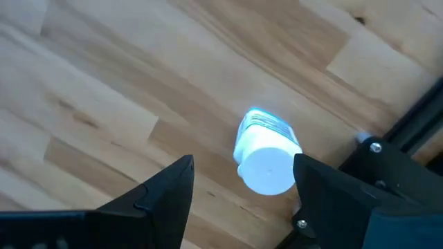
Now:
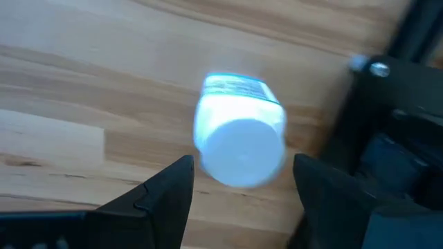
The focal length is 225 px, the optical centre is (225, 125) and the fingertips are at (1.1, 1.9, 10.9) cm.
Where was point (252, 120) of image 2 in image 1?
[283, 151]
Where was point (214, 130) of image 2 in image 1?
[258, 150]
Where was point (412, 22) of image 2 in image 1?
[409, 123]
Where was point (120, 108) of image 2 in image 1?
[177, 107]
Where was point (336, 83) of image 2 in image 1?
[343, 146]
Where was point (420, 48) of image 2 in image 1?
[409, 143]
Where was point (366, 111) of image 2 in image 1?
[358, 174]
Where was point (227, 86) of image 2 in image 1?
[267, 121]
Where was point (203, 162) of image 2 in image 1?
[238, 171]
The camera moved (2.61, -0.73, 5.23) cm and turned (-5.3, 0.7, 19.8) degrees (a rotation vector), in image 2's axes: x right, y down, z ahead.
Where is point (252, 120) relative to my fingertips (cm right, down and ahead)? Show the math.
Match in image 1: (283, 151)
Lens distortion: small
Without the rotation = (283, 151) rotated by (5.3, -0.7, -19.8) degrees = (282, 110)
Disparity in x = 282 - 252 = 30 px
Pixels from centre = 282 - 225 = 57 px
Depth = (focal length * move right - pixels from centre * move ahead) / disparity = (225 * 2.61 - 57 * 5.23) / 30 = (587.25 - 298.11) / 30 = 289.14 / 30 = 9.6 cm
Right of the camera = (x - centre x) * depth / focal length = (252 - 225) * 9.6 / 225 = 1.2 cm
Down from the camera = (y - centre y) * depth / focal length = (120 - 125) * 9.6 / 225 = -0.2 cm
From the fingertips = (right, down, depth) - fingertips = (1.2, -0.2, 9.6) - (1.1, 1.9, 10.9) = (0.1, -2.1, -1.3) cm
Between the fingers? no
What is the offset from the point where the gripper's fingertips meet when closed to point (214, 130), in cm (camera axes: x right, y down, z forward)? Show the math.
Match in image 1: (258, 150)
Lens distortion: small
Without the rotation = (258, 150) rotated by (5.3, -0.7, -19.8) degrees = (258, 117)
Disparity in x = 258 - 214 = 44 px
Pixels from centre = 258 - 225 = 33 px
Depth = (focal length * move right - pixels from centre * move ahead) / disparity = (225 * 2.61 - 33 * 5.23) / 44 = (587.25 - 172.59) / 44 = 414.66 / 44 = 9.4 cm
Right of the camera = (x - centre x) * depth / focal length = (214 - 225) * 9.4 / 225 = -0.5 cm
Down from the camera = (y - centre y) * depth / focal length = (130 - 125) * 9.4 / 225 = 0.2 cm
From the fingertips = (right, down, depth) - fingertips = (-0.5, 0.2, 9.4) - (1.1, 1.9, 10.9) = (-1.6, -1.7, -1.5) cm
Between the fingers? no
